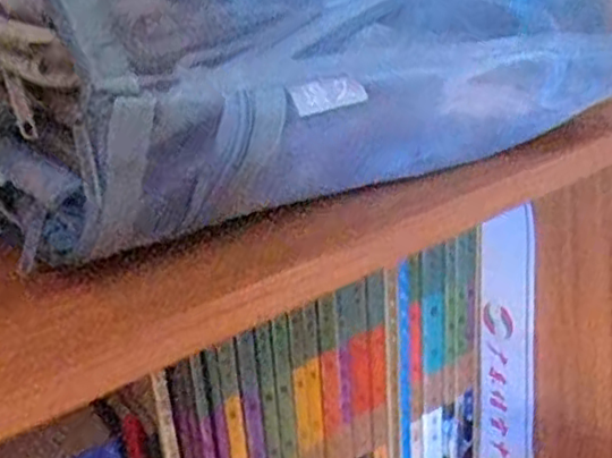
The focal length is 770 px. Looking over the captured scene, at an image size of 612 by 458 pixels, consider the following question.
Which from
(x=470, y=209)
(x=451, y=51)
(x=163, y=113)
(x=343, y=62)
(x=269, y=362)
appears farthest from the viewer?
(x=269, y=362)

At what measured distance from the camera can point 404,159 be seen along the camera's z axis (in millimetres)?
288

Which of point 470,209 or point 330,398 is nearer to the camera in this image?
point 470,209

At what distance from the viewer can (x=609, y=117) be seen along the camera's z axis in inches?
12.71

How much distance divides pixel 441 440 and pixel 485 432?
0.061 metres

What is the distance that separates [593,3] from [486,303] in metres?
0.203

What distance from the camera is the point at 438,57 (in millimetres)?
260

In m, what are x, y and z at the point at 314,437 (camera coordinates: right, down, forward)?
(0.005, 0.104, 0.391)

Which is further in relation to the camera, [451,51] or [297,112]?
[451,51]

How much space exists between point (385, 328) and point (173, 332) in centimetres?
19.2

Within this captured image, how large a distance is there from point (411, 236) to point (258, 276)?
64 millimetres

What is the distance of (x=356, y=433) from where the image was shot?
1.339 ft

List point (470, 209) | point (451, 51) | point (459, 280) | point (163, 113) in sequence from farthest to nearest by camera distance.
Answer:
1. point (459, 280)
2. point (470, 209)
3. point (451, 51)
4. point (163, 113)

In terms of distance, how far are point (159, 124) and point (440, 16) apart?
115mm

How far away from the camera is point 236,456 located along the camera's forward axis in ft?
1.199

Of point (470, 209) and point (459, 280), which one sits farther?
point (459, 280)

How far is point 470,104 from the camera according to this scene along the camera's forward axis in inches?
10.95

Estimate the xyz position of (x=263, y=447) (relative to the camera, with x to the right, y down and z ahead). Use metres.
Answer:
(-0.020, 0.103, 0.374)

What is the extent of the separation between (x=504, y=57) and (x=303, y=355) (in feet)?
0.570

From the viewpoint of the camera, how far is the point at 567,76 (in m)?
0.301

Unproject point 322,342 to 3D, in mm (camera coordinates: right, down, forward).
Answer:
(8, 56, 380)

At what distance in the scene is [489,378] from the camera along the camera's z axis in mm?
476

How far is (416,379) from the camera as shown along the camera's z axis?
42.9 centimetres
